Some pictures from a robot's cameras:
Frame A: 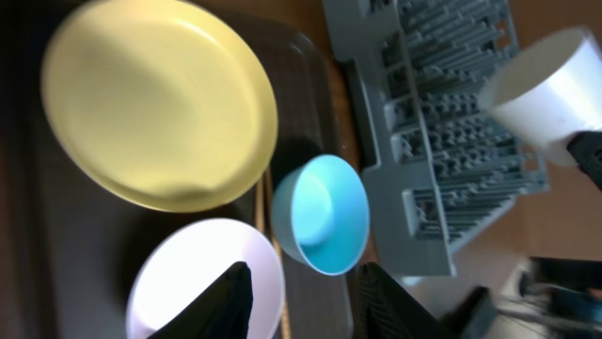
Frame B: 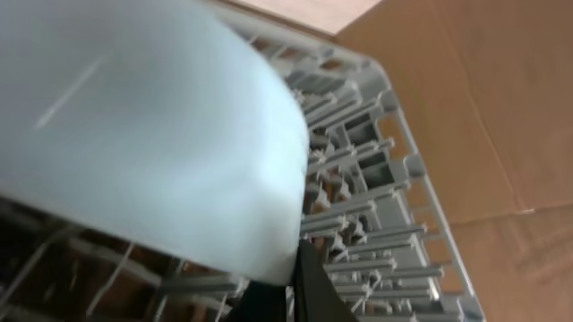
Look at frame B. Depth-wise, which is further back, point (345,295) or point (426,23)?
Point (426,23).
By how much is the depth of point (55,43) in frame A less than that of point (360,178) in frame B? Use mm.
209 millimeters.
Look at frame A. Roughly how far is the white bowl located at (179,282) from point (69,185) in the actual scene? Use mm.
112 millimeters.
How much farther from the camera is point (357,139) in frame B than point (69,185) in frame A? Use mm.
208 millimeters.
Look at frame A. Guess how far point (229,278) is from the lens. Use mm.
81 millimeters.
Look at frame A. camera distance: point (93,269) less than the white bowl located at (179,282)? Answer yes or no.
Yes.
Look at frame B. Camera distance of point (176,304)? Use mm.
196 millimeters.
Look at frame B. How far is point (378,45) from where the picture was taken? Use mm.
516 millimeters.
